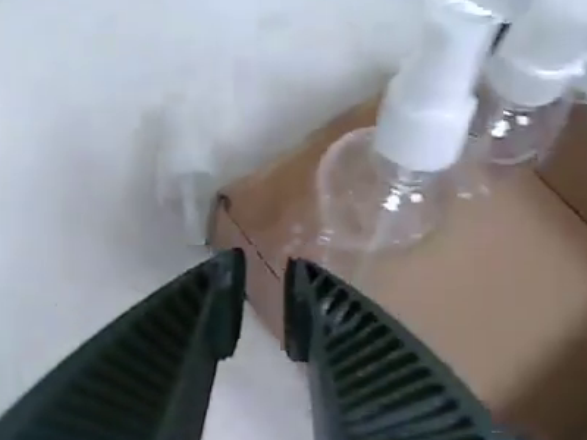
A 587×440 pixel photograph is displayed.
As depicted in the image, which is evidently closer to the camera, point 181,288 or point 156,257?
point 181,288

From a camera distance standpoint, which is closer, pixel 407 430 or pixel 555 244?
pixel 407 430

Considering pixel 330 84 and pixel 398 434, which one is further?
pixel 330 84

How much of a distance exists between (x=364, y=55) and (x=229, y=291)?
227 millimetres

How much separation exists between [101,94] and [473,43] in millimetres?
187

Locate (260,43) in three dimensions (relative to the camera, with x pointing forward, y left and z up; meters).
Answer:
(0.319, 0.016, 0.087)

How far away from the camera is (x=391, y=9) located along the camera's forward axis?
0.345 m

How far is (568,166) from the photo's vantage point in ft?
0.985

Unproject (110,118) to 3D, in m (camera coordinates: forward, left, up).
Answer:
(0.286, 0.079, 0.044)

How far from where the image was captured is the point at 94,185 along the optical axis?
0.891ft

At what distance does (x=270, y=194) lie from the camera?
255mm

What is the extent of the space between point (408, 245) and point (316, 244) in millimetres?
42

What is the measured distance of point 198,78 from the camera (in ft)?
0.994

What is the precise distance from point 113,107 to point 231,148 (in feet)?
0.178

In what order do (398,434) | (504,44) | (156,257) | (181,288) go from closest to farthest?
(398,434) → (181,288) → (504,44) → (156,257)

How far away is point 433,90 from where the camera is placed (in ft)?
0.536

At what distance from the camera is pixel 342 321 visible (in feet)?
0.376

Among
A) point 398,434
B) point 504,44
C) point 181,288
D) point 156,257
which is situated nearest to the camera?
point 398,434

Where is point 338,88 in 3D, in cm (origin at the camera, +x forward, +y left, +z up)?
(31.6, -2.2, 6.3)

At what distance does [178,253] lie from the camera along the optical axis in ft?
0.877

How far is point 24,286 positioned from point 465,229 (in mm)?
189

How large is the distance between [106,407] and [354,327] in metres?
0.041

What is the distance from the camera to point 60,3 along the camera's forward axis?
30.6 cm
